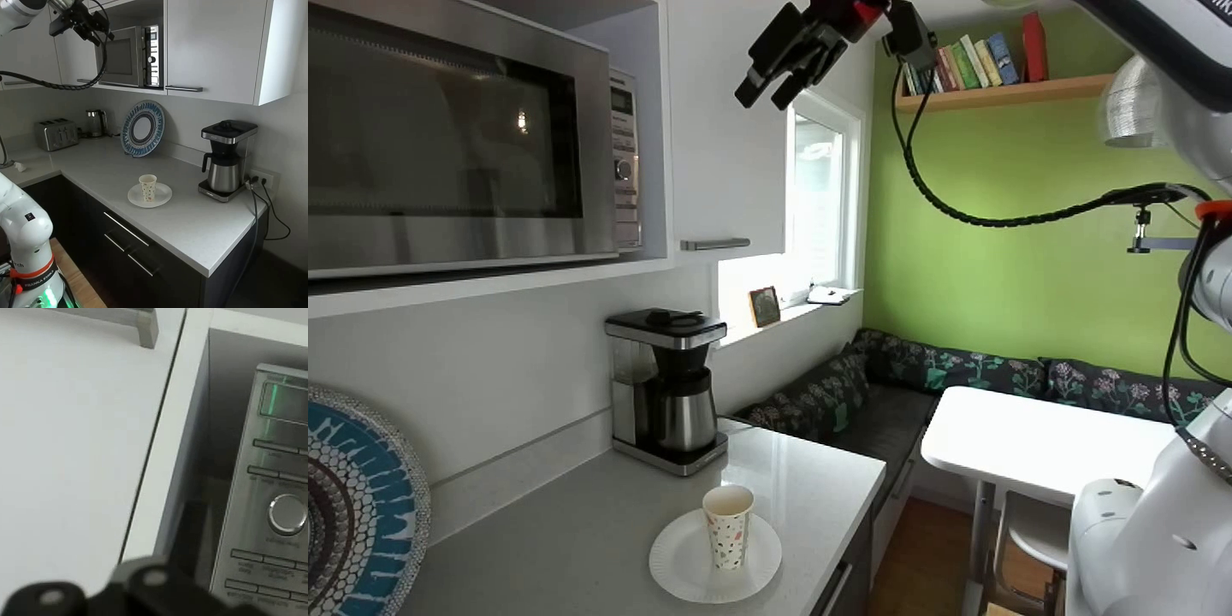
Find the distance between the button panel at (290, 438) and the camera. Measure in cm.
40.6
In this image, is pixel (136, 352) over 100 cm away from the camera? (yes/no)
no
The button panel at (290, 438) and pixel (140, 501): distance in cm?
11.6
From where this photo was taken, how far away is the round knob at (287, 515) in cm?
38.4
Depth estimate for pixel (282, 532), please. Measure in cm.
38.1
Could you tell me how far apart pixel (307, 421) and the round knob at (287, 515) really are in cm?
7.5
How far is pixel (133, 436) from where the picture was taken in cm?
42.0
